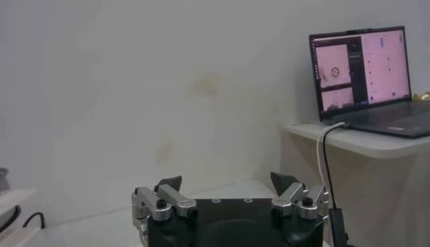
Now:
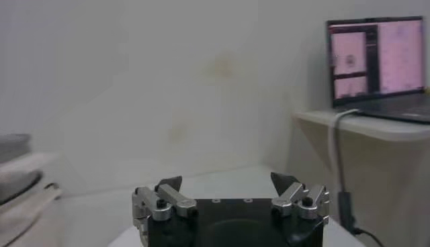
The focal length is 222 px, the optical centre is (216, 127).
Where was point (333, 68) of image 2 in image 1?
[319, 80]
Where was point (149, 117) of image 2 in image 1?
[137, 138]
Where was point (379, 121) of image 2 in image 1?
[365, 135]
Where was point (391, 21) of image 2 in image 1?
[373, 32]
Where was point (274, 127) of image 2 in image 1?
[264, 142]
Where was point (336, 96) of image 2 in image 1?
[323, 109]
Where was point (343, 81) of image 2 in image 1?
[329, 93]
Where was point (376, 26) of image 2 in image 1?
[359, 37]
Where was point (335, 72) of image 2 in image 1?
[321, 85]
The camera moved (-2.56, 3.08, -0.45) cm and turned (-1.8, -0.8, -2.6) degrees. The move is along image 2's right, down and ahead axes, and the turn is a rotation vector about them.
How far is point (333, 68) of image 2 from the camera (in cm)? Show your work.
Same point in image 1: (319, 80)
Lens distortion: small
Corrected for the turn = (319, 80) rotated by (1.8, 0.8, 2.6) degrees = (326, 77)
Parallax in y = 77 - 68 = 9 px, too small to triangulate
Estimated depth: about 64.9 cm
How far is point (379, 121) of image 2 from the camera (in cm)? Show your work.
Same point in image 1: (365, 135)
Lens distortion: small
Corrected for the turn = (365, 135) rotated by (1.8, 0.8, 2.6) degrees = (369, 135)
Parallax in y = 135 - 121 = 14 px
Pixels from centre = 135 - 127 = 8 px
Depth = (focal length * move down - pixels from centre * move ahead) / parallax = (222 * 3.08 - 8 * (-0.45)) / 14 = (683.76 - (-3.6)) / 14 = 687.36 / 14 = 49.1 cm
